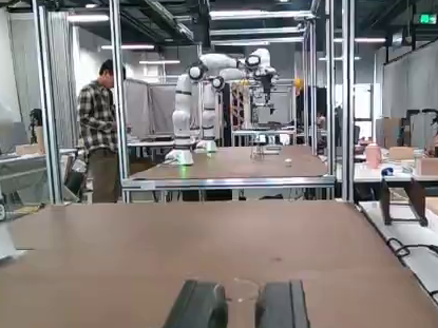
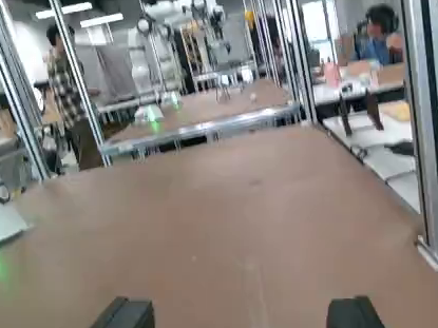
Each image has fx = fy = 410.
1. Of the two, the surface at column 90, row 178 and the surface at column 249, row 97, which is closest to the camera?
surface at column 90, row 178
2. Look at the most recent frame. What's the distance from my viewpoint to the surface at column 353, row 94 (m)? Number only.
2.24
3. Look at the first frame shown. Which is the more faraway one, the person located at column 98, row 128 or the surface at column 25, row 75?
surface at column 25, row 75
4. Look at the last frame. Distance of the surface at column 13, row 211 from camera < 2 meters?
yes
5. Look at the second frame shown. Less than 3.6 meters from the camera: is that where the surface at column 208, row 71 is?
no
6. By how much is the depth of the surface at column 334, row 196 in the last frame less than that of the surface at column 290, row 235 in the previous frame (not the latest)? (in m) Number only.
0.25
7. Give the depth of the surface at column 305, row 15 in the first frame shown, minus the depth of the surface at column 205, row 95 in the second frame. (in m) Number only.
-1.28
